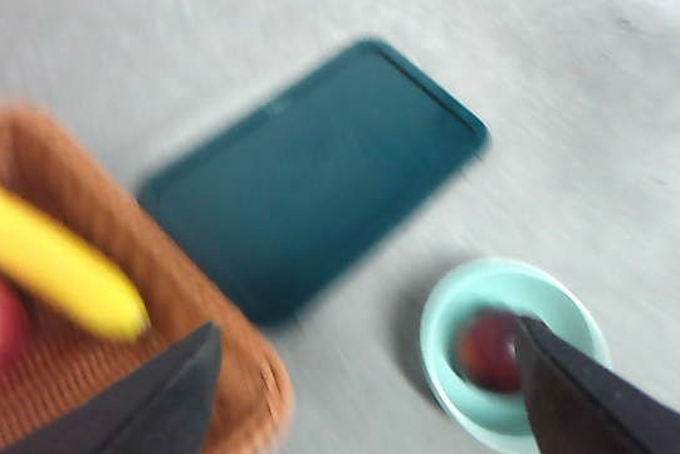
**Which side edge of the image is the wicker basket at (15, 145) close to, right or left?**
left

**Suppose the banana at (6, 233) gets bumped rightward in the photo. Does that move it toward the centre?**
yes

